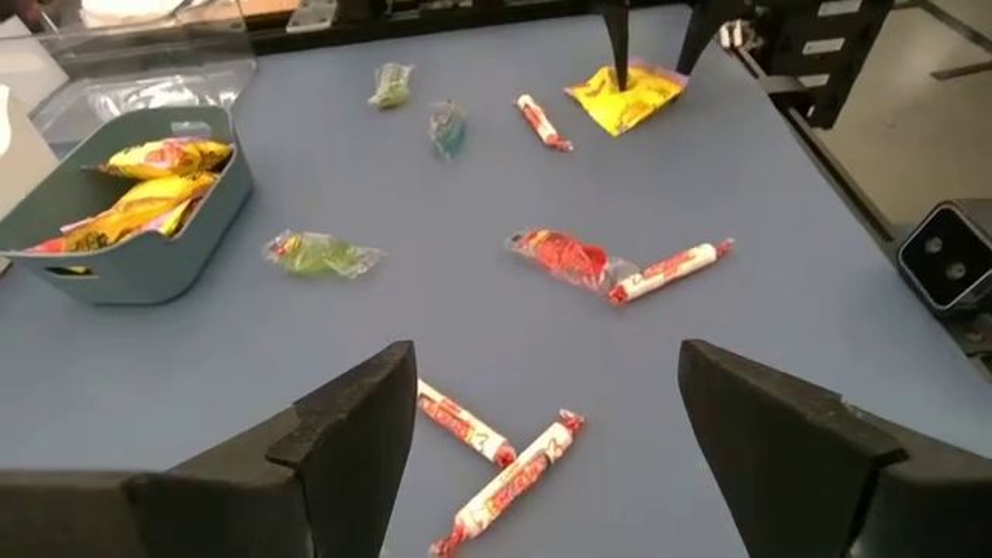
If the only one of the candy at (518, 478) and the yellow packet at (174, 155) left unmoved is the one nearest the lens, is the candy at (518, 478) left unmoved?
(a) yes
(b) no

(a) yes

If someone denied that the candy at (518, 478) is farther from the camera than the yellow packet at (174, 155), would they be wrong or right?
(a) wrong
(b) right

(b) right

Turn this picture upside down. Is the yellow packet at (174, 155) then on the right or left of the candy at (518, 478)?
(a) right
(b) left

(a) right

Which has less clearance from the photo's top edge, the candy at (518, 478) or the yellow packet at (174, 155)?
(a) the candy
(b) the yellow packet

(b) the yellow packet

